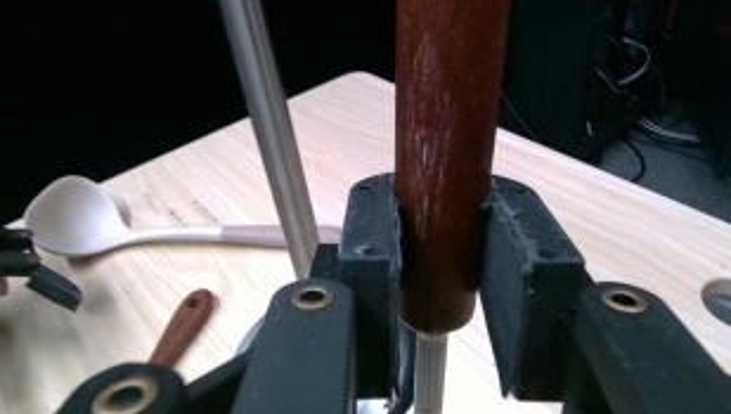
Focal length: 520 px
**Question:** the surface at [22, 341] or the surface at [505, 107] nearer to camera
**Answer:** The surface at [22, 341]

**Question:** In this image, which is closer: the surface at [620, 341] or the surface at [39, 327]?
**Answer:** The surface at [620, 341]

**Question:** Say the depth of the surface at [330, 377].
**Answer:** About 2.2 inches

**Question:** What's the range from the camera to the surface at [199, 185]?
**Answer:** About 22.2 inches

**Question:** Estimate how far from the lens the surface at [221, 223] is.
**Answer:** About 20.0 inches

